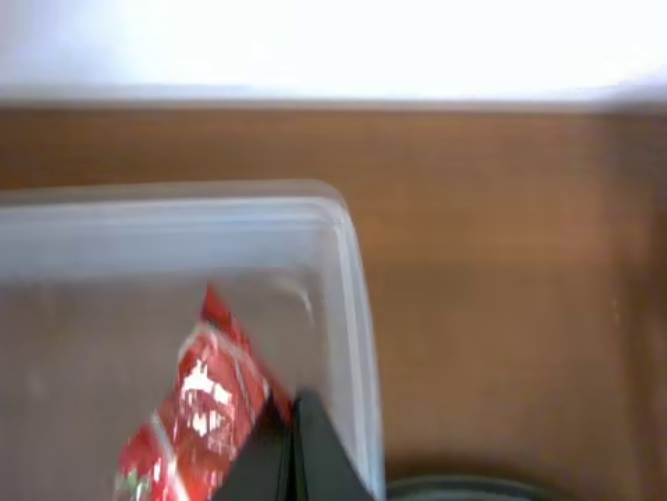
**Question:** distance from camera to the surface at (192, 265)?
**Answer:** 33 cm.

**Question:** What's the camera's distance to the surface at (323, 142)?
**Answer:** 39 cm.

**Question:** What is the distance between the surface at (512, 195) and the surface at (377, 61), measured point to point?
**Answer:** 16 cm.

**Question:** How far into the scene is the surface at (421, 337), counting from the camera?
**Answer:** 34 cm.

